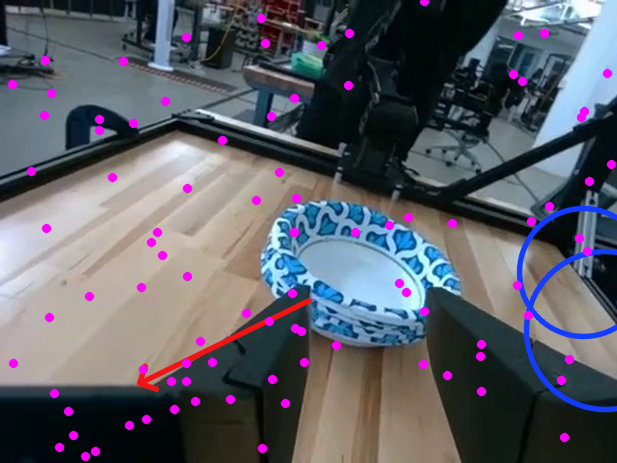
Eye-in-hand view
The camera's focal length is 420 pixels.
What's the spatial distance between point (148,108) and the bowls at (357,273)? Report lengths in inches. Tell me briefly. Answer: Estimated: 152.6 in.
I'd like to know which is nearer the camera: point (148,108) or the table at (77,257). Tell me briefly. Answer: The table at (77,257), by the look of it.
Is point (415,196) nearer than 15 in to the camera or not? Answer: no
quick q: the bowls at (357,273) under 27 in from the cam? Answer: yes
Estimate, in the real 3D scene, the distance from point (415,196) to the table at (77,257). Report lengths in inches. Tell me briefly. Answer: approx 21.5 in
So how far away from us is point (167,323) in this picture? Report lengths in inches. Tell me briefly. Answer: It's about 13.6 in away.
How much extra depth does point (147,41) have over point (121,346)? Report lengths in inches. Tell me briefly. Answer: By about 211.0 in.
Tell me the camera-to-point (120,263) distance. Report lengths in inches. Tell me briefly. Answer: Depth: 15.7 in.
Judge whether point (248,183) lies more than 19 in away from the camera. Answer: yes
